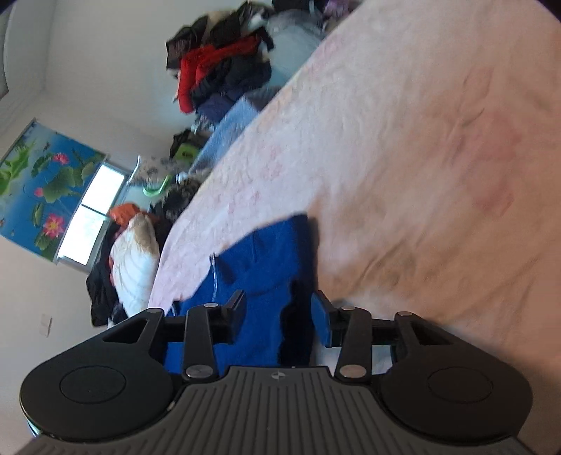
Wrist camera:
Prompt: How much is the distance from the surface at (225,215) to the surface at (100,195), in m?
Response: around 2.324 metres

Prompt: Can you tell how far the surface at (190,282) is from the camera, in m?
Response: around 0.431 metres

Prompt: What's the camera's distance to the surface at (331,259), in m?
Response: around 0.181 metres

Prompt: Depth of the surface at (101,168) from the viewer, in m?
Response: around 2.117 metres

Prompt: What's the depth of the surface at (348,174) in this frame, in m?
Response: around 0.198 metres

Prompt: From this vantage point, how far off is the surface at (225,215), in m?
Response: around 0.395 metres

